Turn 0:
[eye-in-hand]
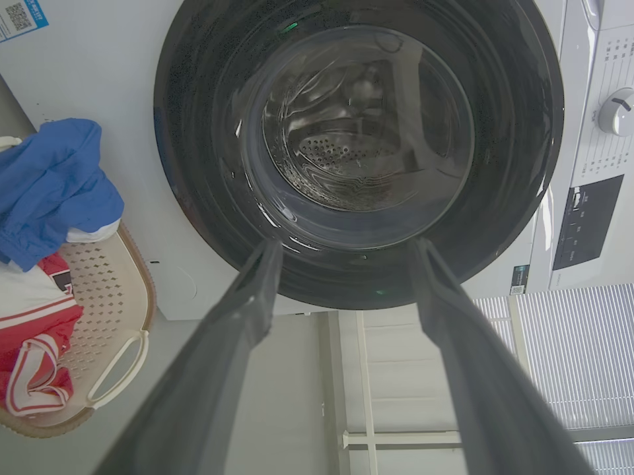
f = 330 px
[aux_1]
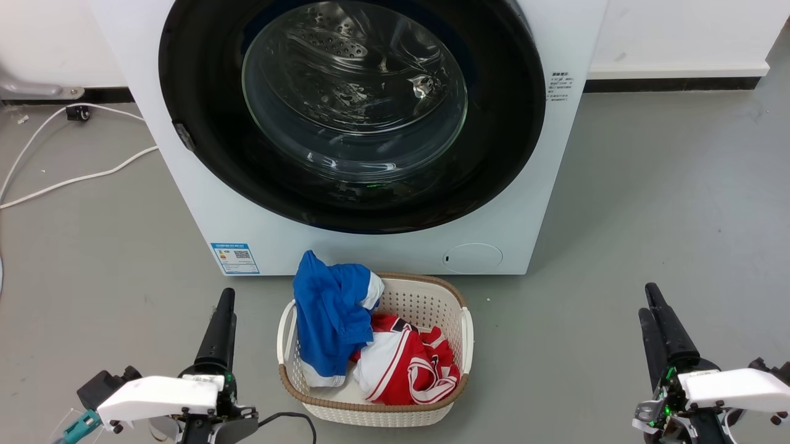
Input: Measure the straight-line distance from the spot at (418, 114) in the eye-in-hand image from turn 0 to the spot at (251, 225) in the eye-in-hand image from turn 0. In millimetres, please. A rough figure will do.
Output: 281 millimeters
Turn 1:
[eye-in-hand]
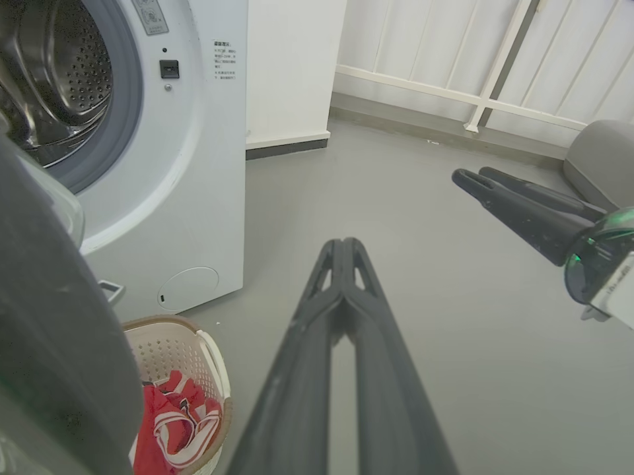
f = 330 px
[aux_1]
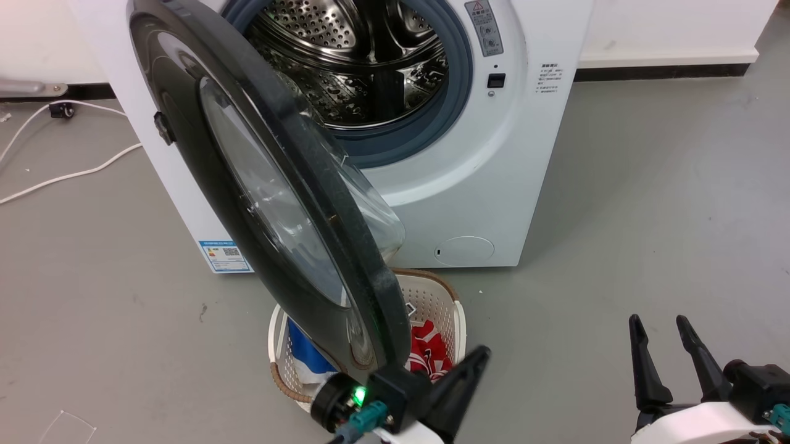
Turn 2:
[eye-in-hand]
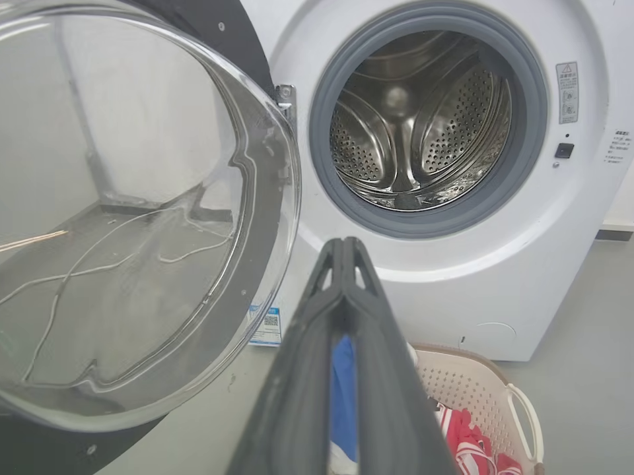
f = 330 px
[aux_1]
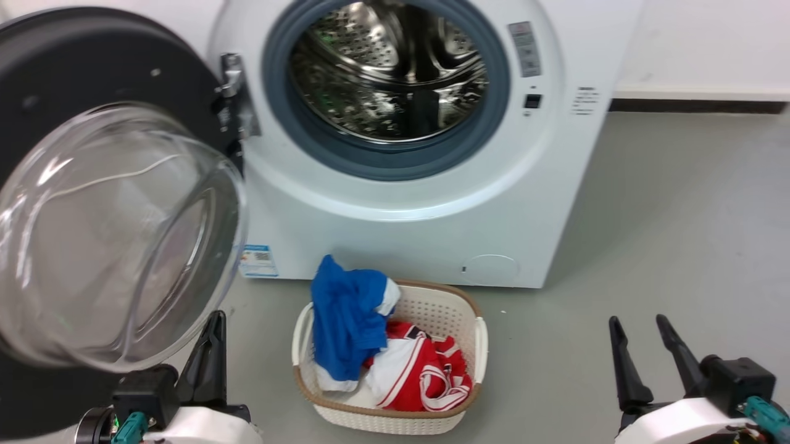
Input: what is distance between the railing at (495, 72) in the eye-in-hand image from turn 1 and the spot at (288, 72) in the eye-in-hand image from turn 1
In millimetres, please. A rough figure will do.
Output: 1034 millimeters
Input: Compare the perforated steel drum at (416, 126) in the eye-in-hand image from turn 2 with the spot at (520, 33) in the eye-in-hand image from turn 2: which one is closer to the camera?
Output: The spot at (520, 33) in the eye-in-hand image from turn 2
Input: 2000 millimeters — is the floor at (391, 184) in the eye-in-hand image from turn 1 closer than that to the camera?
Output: Yes
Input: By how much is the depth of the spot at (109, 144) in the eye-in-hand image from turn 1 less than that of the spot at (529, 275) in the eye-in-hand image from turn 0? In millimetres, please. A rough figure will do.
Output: 72 millimeters
